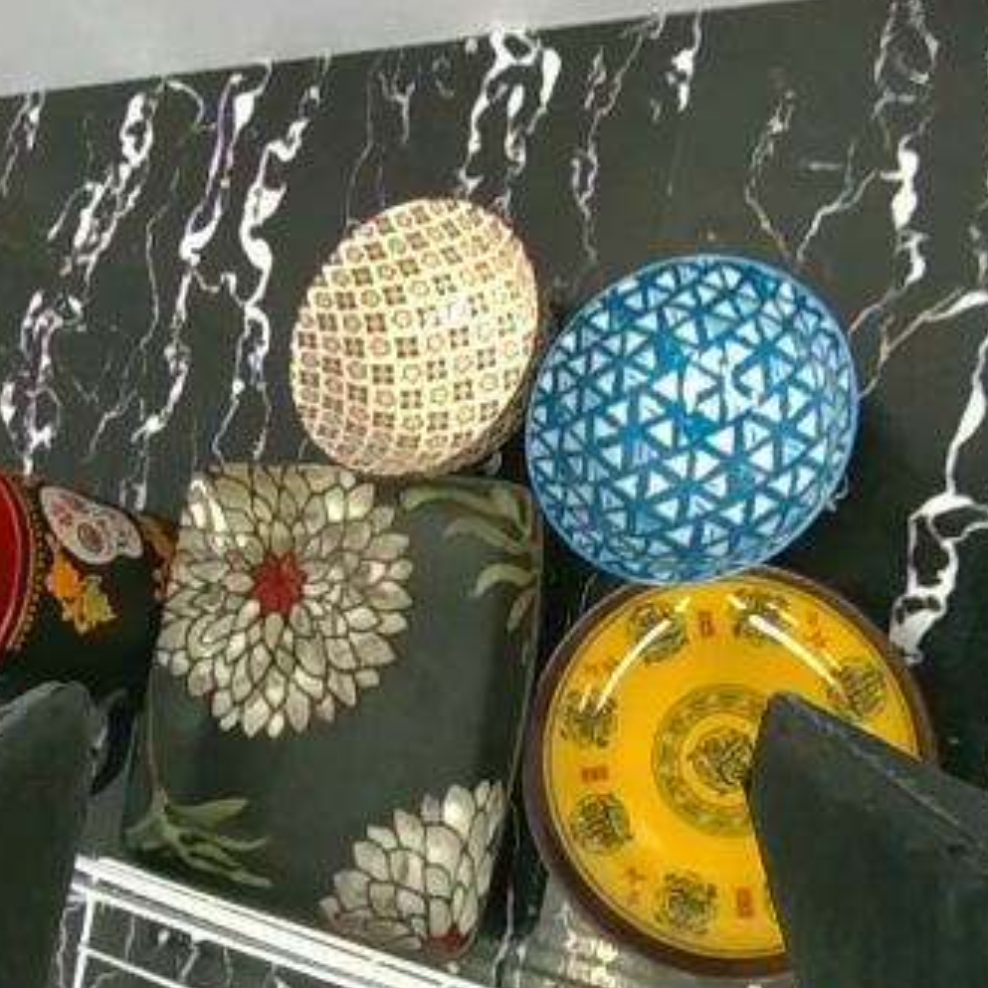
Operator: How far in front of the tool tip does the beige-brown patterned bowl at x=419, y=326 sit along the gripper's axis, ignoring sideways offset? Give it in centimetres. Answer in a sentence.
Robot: Only counting the approach direction, the beige-brown patterned bowl at x=419, y=326 is forward of the fingertip plane by 29.4 centimeters.
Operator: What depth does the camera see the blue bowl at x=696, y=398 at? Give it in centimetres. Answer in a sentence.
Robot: The distance from the camera to the blue bowl at x=696, y=398 comes out to 43.1 centimeters.
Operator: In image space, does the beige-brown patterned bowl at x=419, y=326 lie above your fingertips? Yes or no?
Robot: Yes.
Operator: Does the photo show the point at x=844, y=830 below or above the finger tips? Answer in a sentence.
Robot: In the photo, the point at x=844, y=830 is below the finger tips.
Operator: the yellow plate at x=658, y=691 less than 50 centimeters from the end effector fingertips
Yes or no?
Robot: Yes
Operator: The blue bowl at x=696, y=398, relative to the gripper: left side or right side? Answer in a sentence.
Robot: Relative to the end effector, the blue bowl at x=696, y=398 falls on the right.
